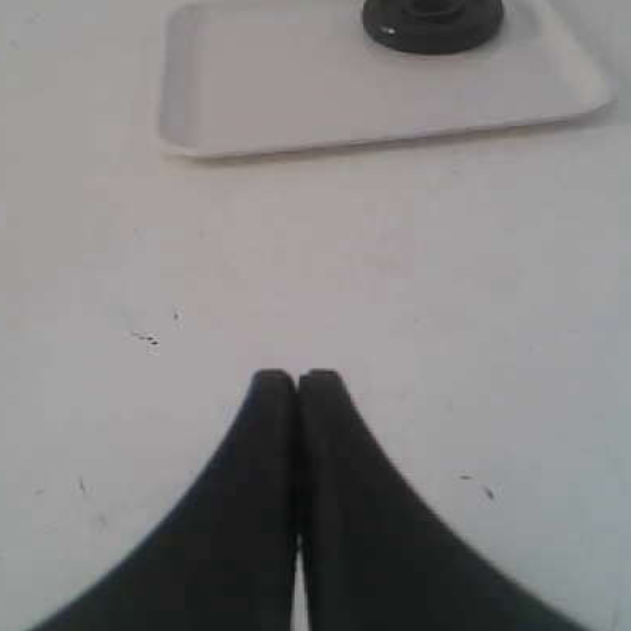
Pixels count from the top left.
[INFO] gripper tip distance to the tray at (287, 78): 0.38 metres
